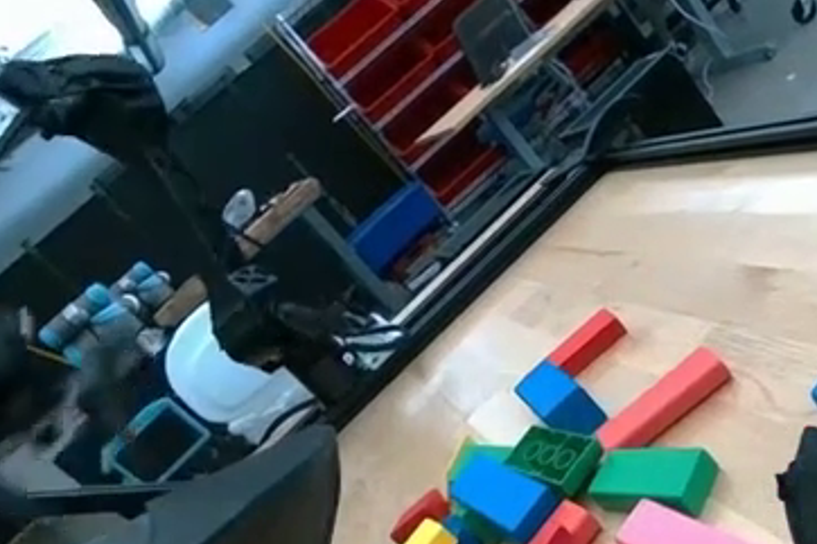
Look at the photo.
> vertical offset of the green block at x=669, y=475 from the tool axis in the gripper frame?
Shift 12.3 centimetres down.
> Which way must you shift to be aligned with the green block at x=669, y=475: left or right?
The green block at x=669, y=475? right.
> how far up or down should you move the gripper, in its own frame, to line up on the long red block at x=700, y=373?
Shift 9.9 centimetres down.
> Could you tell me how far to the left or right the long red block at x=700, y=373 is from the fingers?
Close to 9.3 centimetres to the right.
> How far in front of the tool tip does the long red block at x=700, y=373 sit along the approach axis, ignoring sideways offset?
Roughly 25.2 centimetres.
